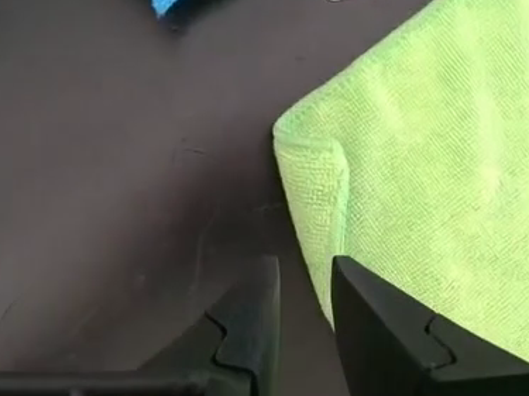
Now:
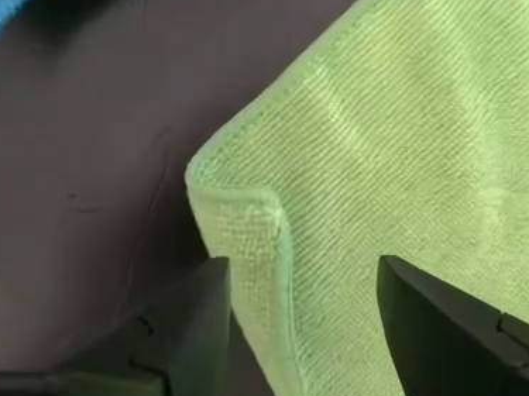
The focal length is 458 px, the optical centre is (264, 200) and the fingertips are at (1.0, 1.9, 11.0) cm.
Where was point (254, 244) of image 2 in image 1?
[323, 178]
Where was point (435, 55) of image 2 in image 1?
[460, 66]
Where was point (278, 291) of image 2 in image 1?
[337, 213]
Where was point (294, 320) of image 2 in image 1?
[343, 240]
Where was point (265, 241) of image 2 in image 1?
[332, 177]
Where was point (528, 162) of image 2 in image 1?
[520, 153]
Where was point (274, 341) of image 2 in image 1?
[327, 252]
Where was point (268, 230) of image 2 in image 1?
[335, 169]
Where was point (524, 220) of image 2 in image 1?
[514, 197]
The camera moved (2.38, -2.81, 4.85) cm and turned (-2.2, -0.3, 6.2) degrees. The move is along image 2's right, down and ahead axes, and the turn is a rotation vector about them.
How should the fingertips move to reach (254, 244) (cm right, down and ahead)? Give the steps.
Match in image 1: (323, 178)
Lens distortion: small
With the camera's turn undone = (323, 178) rotated by (2.2, 0.3, -6.2) degrees = (322, 154)
Shift in y = 154 - 244 = -90 px
Pixels from centre = 154 - 200 = -46 px
Depth = (focal length * move down - pixels from centre * move ahead) / shift = (458 * (-2.81) - (-46) * 4.85) / (-90) = (-1286.98 - (-223.1)) / (-90) = -1063.88 / (-90) = 11.8 cm
Right of the camera = (x - centre x) * depth / focal length = (254 - 264) * 11.8 / 458 = -0.3 cm
Down from the camera = (y - centre y) * depth / focal length = (244 - 200) * 11.8 / 458 = 1.1 cm
Offset = (right, down, depth) - fingertips = (-0.3, 1.1, 11.8) - (1.0, 1.9, 11.0) = (-1.3, -0.8, 0.8) cm
Would closing now pinch that exact spot? maybe
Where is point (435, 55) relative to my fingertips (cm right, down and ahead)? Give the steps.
Match in image 1: (460, 66)
Lens distortion: small
With the camera's turn undone = (460, 66) rotated by (2.2, 0.3, -6.2) degrees = (449, 25)
Shift in y = 25 - 55 = -30 px
Pixels from centre = 25 - 200 = -175 px
Depth = (focal length * move down - pixels from centre * move ahead) / shift = (458 * (-2.81) - (-175) * 4.85) / (-30) = (-1286.98 - (-848.75)) / (-30) = -438.23 / (-30) = 14.6 cm
Right of the camera = (x - centre x) * depth / focal length = (435 - 264) * 14.6 / 458 = 5.5 cm
Down from the camera = (y - centre y) * depth / focal length = (55 - 200) * 14.6 / 458 = -4.6 cm
Offset = (right, down, depth) - fingertips = (5.5, -4.6, 14.6) - (1.0, 1.9, 11.0) = (4.5, -6.5, 3.6) cm
Would closing now pinch that exact spot? no
